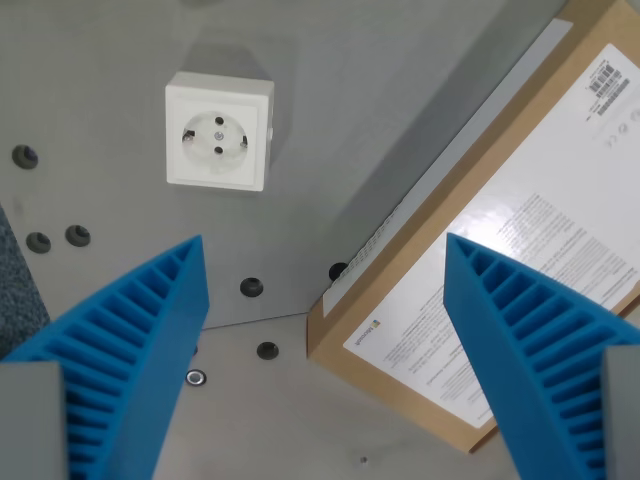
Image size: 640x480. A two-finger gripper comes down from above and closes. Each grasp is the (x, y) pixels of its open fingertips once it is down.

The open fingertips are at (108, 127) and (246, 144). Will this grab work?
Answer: No

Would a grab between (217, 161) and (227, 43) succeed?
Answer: No

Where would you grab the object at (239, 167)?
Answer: [[157, 123], [285, 135]]

